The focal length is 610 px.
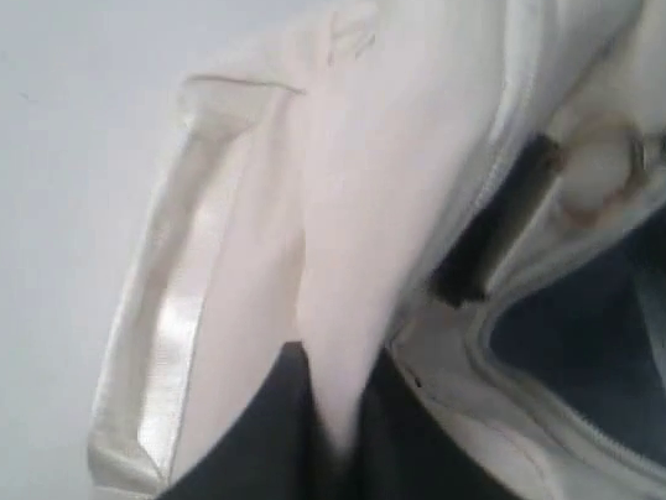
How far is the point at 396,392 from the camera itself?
9.4 centimetres

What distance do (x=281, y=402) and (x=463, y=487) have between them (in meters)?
0.03

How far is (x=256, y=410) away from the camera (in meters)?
0.09

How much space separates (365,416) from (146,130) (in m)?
0.20

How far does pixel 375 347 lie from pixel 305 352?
0.50 inches

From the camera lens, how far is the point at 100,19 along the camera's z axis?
254 millimetres

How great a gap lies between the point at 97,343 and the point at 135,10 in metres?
0.15

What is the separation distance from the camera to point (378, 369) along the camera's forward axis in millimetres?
101

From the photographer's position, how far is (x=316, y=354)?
107mm

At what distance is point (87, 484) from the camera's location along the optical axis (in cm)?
20.2

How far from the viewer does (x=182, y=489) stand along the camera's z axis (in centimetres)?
7.1

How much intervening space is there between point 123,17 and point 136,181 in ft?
0.25

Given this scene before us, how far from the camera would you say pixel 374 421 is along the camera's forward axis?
0.09 m

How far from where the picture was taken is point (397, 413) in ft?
0.29

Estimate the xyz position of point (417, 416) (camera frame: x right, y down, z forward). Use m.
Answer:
(0.012, 0.024, 0.089)

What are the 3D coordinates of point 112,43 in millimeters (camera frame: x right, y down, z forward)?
(-93, -87, 254)

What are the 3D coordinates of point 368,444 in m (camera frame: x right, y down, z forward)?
(0.005, 0.026, 0.083)
